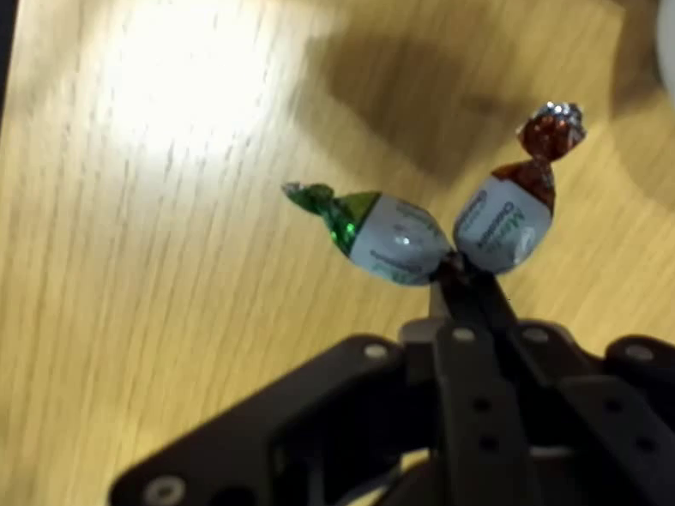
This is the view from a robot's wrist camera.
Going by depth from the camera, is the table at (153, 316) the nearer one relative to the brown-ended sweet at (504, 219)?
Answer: No
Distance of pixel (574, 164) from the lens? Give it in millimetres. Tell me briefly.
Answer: Close to 264 millimetres.
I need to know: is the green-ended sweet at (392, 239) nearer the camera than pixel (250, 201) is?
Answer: Yes
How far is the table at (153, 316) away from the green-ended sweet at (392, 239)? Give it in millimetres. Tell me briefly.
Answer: Looks like 153 millimetres.
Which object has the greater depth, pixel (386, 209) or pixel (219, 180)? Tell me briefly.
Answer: I think pixel (219, 180).
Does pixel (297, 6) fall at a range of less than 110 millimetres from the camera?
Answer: No
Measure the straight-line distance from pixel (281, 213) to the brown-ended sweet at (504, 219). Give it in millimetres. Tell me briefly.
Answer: My estimate is 125 millimetres.
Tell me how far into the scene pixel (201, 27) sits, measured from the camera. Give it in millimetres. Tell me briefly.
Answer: Somewhere near 226 millimetres.
